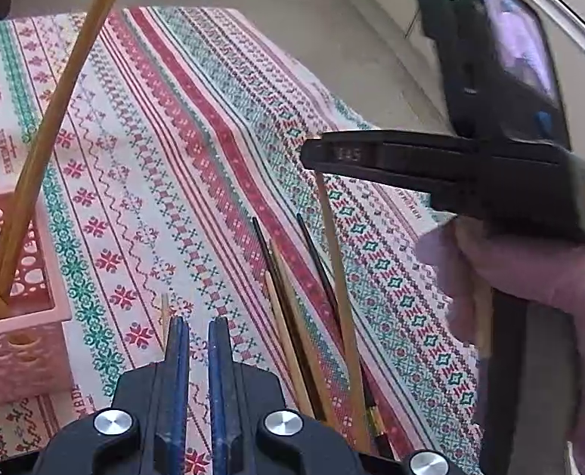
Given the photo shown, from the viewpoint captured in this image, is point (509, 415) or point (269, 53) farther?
point (269, 53)

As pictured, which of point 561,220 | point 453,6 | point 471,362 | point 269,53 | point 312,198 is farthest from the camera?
point 269,53

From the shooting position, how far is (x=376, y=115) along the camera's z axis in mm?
942

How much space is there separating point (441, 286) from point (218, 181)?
0.704ft

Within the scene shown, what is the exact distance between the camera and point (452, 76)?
15.2cm

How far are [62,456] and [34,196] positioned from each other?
14.9 centimetres

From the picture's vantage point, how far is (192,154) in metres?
0.361

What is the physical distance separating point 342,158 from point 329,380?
169 mm

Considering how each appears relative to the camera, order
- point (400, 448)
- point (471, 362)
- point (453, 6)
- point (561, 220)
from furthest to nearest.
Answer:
point (471, 362) > point (400, 448) > point (453, 6) > point (561, 220)

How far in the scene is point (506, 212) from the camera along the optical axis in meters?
0.137

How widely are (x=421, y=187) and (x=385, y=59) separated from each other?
105.4 centimetres

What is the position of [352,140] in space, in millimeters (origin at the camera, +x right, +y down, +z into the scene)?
(24, -37, 177)

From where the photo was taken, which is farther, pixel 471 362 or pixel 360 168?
pixel 471 362

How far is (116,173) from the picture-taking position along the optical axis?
0.332 meters

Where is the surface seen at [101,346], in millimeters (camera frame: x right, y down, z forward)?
(-112, 67, 258)

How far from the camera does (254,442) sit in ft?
0.253

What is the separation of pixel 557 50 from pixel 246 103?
0.615 m

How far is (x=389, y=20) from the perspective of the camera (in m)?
1.090

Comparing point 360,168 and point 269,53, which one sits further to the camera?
point 269,53

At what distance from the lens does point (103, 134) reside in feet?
1.110

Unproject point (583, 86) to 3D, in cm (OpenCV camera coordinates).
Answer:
(50.5, -23.9, 64.5)

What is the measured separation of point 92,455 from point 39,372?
0.543 ft

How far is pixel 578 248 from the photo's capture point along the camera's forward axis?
5.15 inches
